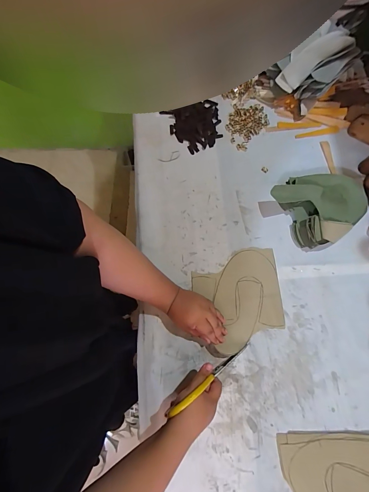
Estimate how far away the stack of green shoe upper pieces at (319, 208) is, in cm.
61.4
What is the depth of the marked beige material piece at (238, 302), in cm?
58.8
